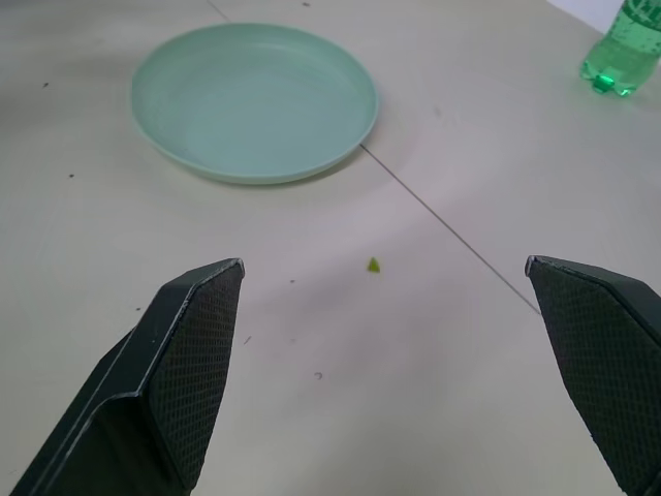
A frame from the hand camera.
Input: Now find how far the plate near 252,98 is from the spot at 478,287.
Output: 24.7 cm
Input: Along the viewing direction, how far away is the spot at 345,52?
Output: 39.0 cm
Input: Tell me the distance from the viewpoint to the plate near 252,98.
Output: 36.0 cm
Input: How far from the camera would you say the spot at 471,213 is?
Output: 32.3 cm
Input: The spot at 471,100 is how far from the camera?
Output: 41.3 cm
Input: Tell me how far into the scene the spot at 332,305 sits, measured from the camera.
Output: 25.8 cm
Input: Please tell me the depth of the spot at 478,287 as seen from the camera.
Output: 28.3 cm
